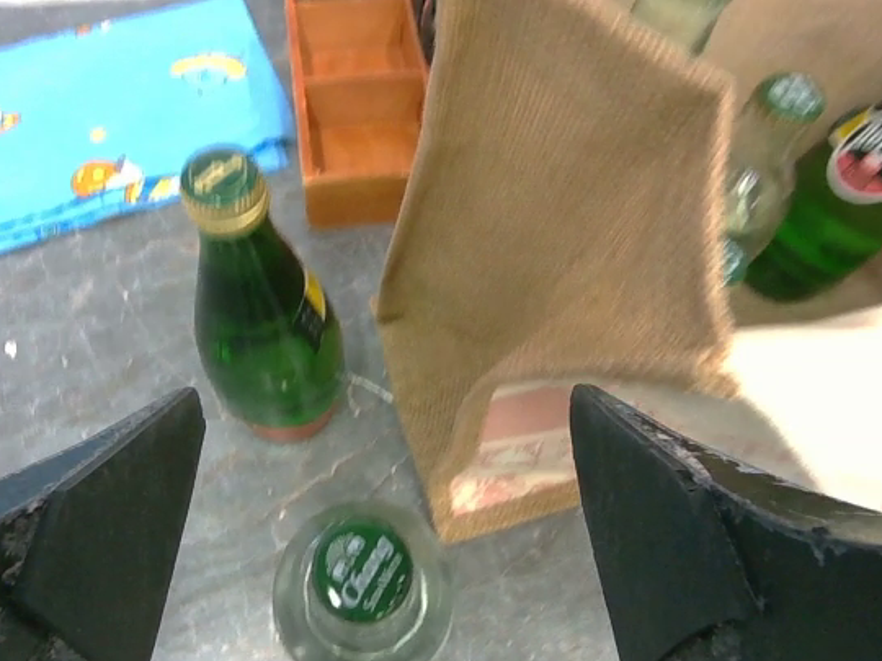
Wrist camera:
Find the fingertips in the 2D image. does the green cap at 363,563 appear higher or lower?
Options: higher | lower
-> lower
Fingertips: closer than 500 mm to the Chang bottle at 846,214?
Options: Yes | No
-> Yes
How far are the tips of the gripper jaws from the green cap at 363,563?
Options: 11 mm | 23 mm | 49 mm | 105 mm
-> 49 mm
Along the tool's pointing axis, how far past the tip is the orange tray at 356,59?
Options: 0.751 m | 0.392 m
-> 0.392 m
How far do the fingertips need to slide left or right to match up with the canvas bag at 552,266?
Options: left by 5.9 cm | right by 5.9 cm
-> right by 5.9 cm
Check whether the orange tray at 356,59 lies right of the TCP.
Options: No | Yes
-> No
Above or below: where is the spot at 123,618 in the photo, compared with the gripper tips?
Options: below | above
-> below
